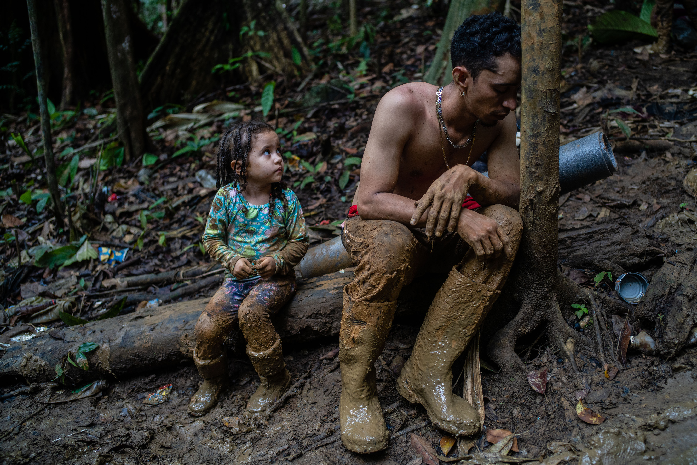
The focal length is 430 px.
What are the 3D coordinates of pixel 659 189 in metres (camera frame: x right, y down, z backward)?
(2.55, -0.35, -3.54)

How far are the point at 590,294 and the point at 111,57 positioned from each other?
21.5 ft

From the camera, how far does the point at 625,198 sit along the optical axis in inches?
144

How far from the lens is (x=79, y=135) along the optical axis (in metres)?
7.81

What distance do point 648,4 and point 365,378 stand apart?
6541mm

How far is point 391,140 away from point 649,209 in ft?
7.69

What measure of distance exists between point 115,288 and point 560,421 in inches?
154

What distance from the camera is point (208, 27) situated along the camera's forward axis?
7.90m

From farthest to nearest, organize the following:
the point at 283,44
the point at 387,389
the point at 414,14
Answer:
the point at 414,14 > the point at 283,44 > the point at 387,389

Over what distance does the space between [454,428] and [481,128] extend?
1.73 metres

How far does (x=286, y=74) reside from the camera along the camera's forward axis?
7555mm

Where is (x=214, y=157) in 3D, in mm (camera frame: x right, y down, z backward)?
(-1891, -1058, -6094)

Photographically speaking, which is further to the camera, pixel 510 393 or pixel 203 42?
pixel 203 42

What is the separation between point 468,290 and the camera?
7.50 feet

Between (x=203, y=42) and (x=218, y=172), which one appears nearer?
(x=218, y=172)

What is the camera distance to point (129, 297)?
158 inches

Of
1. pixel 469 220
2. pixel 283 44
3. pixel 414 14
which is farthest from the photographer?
pixel 414 14

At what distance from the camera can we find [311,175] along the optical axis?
522 centimetres

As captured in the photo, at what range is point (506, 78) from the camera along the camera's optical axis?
230 centimetres

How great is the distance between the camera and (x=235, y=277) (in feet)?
9.06

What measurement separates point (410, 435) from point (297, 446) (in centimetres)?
62

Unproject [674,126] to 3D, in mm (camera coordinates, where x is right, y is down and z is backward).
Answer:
(3170, -1027, -4203)

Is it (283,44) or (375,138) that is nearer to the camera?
(375,138)
